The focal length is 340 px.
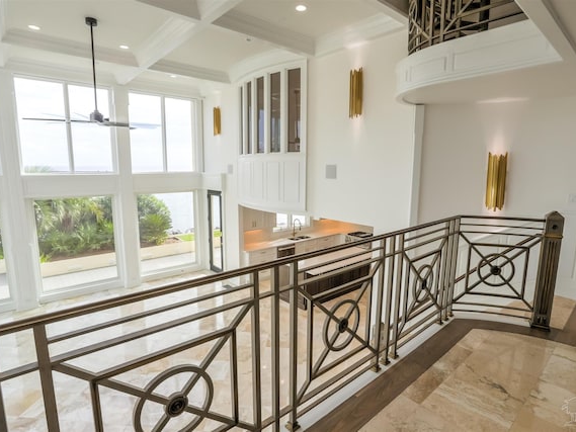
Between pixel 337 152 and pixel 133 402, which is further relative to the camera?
pixel 337 152

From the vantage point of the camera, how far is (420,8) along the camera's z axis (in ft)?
12.2

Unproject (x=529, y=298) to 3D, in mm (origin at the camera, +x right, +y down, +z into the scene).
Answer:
(3050, 1045, 4214)

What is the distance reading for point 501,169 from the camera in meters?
4.46

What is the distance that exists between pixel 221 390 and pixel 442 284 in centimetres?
329

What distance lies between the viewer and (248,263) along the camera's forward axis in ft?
27.5

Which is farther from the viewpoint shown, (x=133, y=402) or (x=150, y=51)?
(x=150, y=51)

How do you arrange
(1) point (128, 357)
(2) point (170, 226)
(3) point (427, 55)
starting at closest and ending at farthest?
1. (3) point (427, 55)
2. (1) point (128, 357)
3. (2) point (170, 226)

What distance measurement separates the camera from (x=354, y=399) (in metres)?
2.24

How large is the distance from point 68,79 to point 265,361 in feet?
22.9

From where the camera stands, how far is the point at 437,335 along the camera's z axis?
9.83 feet

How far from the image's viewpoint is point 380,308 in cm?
235

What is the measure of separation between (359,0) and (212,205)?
6550mm

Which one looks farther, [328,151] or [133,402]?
[328,151]

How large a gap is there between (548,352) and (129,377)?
5.10m

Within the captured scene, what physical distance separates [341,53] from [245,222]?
183 inches

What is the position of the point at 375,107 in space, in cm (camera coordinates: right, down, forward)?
(131, -162, 506)

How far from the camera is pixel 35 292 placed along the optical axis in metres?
7.23

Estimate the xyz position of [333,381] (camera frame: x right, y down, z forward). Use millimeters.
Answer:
(293, 1064, 2171)

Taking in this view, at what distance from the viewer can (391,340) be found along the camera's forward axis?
8.98ft

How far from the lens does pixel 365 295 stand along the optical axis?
302 inches

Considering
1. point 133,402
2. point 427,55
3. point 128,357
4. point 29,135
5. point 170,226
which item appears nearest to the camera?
point 427,55

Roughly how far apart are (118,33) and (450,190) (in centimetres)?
558
